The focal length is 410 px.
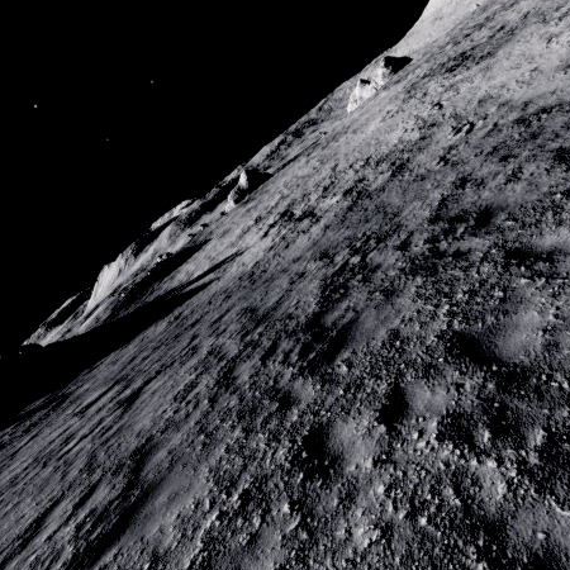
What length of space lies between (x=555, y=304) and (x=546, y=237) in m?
1.98

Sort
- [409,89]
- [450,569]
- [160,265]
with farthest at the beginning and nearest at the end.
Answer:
[160,265] > [409,89] > [450,569]

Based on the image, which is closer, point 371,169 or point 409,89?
point 371,169

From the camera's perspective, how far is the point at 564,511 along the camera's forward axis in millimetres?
2662

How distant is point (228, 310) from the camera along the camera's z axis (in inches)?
571

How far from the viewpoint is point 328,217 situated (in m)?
19.6

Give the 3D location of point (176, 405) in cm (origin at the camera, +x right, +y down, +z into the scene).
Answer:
(-233, 259, 863)

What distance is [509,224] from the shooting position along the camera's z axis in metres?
7.25

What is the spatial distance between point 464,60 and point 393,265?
36166mm

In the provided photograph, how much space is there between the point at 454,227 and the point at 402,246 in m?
1.30

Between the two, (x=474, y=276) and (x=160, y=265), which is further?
(x=160, y=265)

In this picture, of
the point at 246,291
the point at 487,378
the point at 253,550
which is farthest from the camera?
the point at 246,291

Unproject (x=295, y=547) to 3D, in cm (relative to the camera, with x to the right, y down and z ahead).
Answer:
(9, 235, 359)

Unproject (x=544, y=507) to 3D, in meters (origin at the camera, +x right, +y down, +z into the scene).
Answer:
(1.76, 1.51, 2.75)

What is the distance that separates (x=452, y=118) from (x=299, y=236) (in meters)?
9.67

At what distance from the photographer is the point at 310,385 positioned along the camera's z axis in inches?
241

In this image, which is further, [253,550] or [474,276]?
[474,276]

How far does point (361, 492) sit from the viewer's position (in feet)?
12.3

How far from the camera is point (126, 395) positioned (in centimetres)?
1186

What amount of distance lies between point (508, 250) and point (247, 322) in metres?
7.09

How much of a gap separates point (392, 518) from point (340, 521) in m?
0.51

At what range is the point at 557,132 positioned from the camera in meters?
10.2

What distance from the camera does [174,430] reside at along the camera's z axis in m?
7.54
